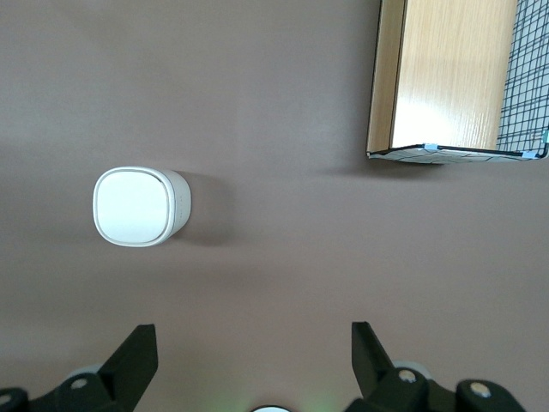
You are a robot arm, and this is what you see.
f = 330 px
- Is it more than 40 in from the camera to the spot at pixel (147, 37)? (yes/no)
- no
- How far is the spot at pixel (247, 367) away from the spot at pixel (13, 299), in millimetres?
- ~511 mm
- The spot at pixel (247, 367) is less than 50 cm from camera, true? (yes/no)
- no
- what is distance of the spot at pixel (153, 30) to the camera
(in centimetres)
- ~62.5 cm
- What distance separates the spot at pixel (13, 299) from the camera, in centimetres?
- ~68.7 cm
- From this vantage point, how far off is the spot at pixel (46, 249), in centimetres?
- ~67.4 cm
